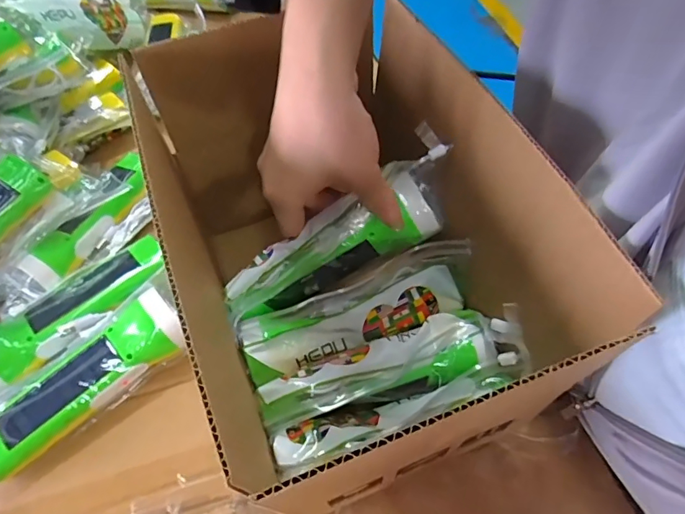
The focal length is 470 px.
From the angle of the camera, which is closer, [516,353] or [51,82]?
[516,353]

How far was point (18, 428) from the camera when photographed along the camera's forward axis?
1.093ft

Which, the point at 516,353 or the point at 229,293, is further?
the point at 229,293

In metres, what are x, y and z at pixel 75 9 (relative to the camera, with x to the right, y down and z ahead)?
(-0.297, -0.275, 0.526)

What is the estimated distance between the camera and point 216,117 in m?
0.340

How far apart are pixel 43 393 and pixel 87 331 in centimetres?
5.4

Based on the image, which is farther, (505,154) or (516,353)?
(516,353)

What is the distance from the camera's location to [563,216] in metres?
0.233

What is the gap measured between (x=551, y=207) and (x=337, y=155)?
11.4 centimetres

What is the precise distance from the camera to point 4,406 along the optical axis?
0.342m

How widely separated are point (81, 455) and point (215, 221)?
0.215m

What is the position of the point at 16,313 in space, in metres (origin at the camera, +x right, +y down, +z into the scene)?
(-0.254, 0.044, 0.368)

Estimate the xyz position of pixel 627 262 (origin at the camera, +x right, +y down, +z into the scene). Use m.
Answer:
(0.121, 0.003, 0.201)

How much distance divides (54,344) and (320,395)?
8.81 inches

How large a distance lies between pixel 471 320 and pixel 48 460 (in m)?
0.330

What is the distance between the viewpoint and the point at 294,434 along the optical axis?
11.94 inches

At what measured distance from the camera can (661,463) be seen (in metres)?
0.235

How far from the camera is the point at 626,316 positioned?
20.8cm

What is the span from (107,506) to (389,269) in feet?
0.870

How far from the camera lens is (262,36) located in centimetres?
30.6

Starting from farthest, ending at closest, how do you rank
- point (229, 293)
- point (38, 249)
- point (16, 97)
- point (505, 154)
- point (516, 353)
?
point (16, 97), point (38, 249), point (229, 293), point (516, 353), point (505, 154)

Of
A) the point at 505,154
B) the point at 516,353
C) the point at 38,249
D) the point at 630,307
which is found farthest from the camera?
the point at 38,249

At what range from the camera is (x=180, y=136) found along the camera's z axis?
0.346 meters
